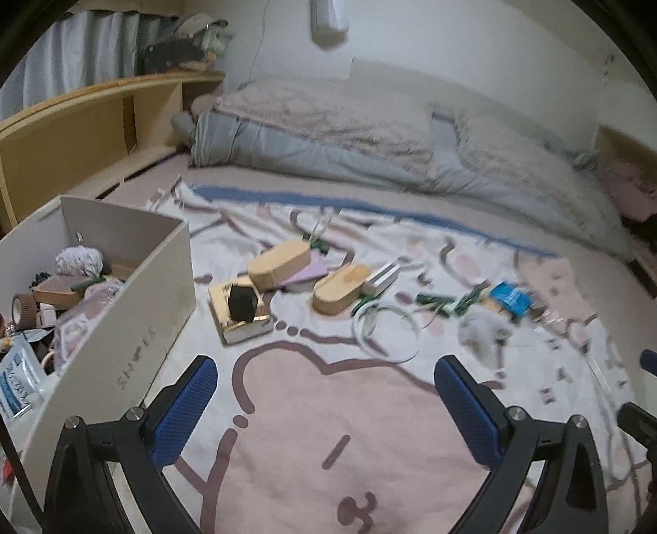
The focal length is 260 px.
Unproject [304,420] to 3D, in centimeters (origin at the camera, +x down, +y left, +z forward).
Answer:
(13.0, 2.0, 19.4)

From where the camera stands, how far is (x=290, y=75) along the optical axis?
85.9 cm

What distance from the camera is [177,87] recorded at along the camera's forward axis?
634mm

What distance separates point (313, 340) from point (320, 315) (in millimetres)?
40

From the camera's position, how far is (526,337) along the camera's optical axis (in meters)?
0.292

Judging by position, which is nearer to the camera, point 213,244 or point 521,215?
point 213,244

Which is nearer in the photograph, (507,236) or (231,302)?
(231,302)

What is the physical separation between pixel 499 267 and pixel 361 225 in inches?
10.82

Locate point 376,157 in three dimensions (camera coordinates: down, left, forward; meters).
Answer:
(-0.313, -0.137, 0.694)

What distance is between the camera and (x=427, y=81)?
86.3 centimetres

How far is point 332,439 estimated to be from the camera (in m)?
0.182

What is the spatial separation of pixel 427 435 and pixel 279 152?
2.310ft

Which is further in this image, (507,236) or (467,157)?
(467,157)

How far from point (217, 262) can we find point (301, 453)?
0.903 ft

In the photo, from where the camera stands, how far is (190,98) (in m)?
0.937

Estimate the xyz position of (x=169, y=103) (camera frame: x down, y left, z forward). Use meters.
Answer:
(-0.596, 0.555, 0.664)

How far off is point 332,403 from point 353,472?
0.221ft

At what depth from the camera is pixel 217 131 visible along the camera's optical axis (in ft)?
2.037

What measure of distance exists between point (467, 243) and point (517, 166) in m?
0.584

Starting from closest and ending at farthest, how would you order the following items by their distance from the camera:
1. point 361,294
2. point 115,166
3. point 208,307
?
point 208,307, point 361,294, point 115,166

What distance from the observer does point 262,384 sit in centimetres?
21.7

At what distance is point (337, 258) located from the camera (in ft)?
1.259

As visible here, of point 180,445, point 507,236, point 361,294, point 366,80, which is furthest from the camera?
point 366,80
